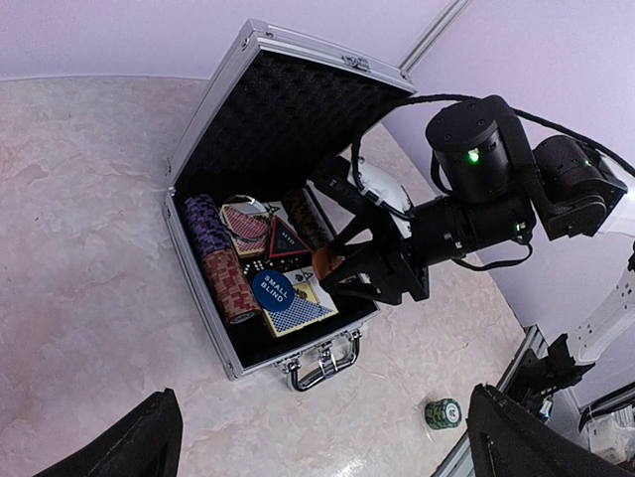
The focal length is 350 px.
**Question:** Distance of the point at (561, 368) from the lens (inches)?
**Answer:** 18.8in

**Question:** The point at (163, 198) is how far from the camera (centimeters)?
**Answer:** 38.4cm

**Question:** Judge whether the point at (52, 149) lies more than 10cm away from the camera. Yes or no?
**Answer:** yes

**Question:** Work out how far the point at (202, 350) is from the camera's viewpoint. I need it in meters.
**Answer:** 0.312m

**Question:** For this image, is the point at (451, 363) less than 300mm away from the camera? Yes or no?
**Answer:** no

